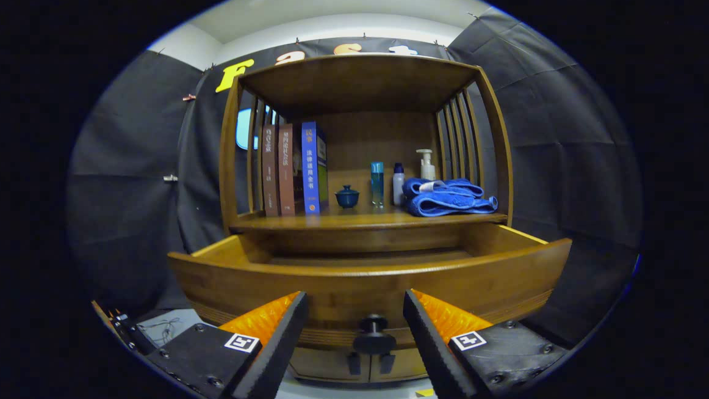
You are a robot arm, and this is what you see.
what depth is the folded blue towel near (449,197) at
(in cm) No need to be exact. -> approximately 35 cm
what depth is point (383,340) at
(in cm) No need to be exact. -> approximately 11 cm
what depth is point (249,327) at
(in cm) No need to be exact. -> approximately 8 cm
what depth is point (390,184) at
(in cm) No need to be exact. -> approximately 66 cm
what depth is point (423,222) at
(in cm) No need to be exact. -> approximately 32 cm
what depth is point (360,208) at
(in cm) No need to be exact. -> approximately 56 cm
